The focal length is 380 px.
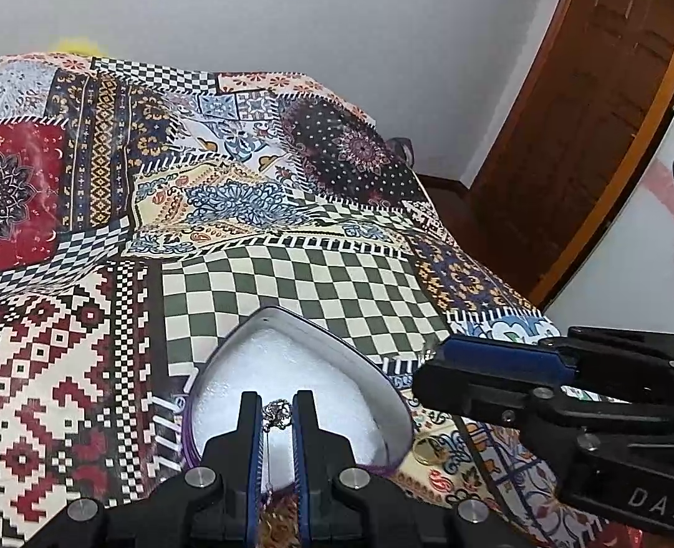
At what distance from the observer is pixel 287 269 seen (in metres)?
0.257

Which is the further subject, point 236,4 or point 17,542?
point 236,4

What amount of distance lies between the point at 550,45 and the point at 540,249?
3.702 ft

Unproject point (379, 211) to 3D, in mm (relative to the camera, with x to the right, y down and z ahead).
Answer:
(69, -100, 605)

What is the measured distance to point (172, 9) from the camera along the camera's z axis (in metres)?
0.952

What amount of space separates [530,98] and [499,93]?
0.625ft

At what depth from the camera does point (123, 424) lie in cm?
14.9

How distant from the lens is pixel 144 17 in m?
0.926

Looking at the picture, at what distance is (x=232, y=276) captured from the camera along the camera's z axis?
0.227 meters

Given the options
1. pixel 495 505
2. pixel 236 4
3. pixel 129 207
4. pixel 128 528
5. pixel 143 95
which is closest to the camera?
pixel 128 528

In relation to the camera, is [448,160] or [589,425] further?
[448,160]

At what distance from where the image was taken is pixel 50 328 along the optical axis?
15.6 centimetres

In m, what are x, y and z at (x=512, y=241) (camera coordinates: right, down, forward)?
(0.955, -0.189, 1.923)

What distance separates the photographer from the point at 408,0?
128.2cm

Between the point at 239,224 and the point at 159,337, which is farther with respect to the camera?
the point at 239,224

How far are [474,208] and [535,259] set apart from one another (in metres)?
0.532

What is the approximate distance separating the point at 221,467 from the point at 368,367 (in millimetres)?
113

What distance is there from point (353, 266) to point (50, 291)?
211 mm

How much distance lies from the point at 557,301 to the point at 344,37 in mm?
1252

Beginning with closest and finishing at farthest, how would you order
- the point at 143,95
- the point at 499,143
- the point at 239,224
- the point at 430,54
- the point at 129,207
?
the point at 239,224
the point at 129,207
the point at 143,95
the point at 430,54
the point at 499,143

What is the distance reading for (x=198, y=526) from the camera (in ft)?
0.203

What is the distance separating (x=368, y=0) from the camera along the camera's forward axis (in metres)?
1.227

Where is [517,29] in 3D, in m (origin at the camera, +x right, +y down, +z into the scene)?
(1.012, -1.303, 1.572)
